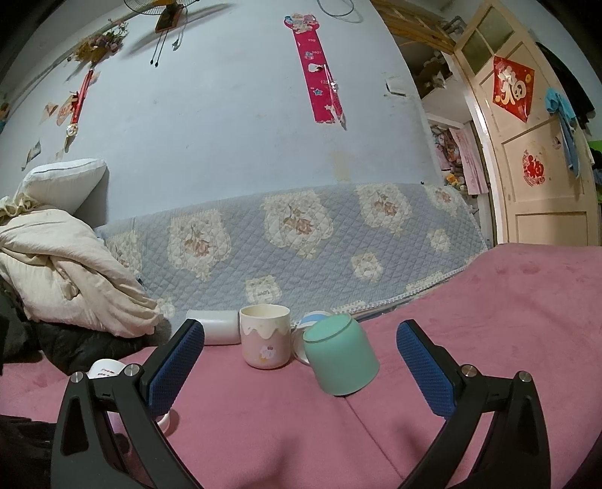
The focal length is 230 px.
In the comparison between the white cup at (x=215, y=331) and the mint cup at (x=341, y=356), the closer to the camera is the mint cup.
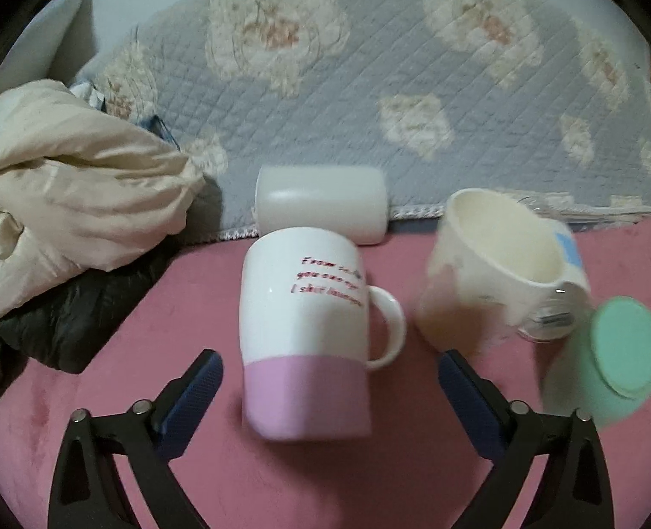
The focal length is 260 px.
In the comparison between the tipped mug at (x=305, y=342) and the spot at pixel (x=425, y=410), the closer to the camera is the tipped mug at (x=305, y=342).
